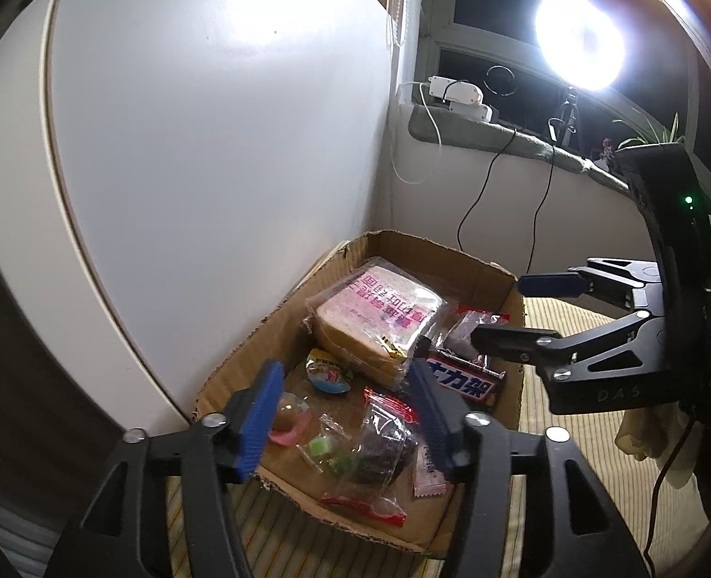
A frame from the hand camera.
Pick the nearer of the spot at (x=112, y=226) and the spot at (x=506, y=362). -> spot at (x=112, y=226)
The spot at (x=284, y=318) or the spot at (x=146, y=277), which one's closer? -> spot at (x=146, y=277)
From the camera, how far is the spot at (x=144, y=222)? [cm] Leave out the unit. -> 11.4
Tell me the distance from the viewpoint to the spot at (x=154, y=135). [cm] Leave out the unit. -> 10.0
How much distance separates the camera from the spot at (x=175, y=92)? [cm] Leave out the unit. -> 9.8
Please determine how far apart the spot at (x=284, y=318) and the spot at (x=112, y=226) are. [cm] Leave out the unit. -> 13.3
